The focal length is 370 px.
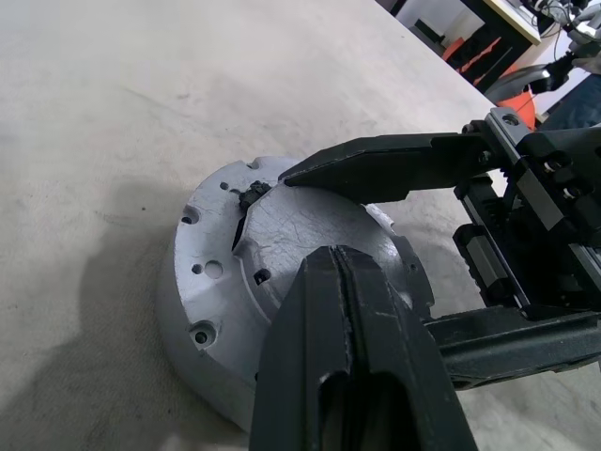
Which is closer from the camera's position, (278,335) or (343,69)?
(278,335)

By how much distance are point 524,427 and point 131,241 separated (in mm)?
183

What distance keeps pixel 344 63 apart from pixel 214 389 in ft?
0.89

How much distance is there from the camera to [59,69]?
147 mm

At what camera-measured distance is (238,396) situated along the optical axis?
0.297 feet

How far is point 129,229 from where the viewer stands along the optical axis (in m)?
0.12

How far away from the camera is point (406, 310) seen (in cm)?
7.1

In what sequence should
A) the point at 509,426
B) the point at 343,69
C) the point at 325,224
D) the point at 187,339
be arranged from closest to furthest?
the point at 187,339, the point at 325,224, the point at 509,426, the point at 343,69

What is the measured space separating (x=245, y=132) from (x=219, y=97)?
0.03 metres

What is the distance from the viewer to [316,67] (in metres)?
0.26

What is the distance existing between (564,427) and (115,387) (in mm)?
202

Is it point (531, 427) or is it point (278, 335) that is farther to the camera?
point (531, 427)

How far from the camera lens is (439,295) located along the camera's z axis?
0.610ft

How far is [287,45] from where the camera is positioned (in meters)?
0.26

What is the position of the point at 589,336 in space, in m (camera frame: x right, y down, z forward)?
(0.074, 0.028, 0.092)

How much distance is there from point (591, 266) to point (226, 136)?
14.8cm

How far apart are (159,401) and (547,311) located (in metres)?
0.11

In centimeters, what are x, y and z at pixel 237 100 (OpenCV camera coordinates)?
(-3.4, -6.9, 19.5)

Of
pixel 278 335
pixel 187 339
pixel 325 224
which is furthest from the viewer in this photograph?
pixel 325 224

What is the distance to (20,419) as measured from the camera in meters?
0.08

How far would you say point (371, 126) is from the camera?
0.26 m

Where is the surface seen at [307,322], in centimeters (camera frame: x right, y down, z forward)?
(0.1, 1.7, 6.6)

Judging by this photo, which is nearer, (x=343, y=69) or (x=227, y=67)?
(x=227, y=67)
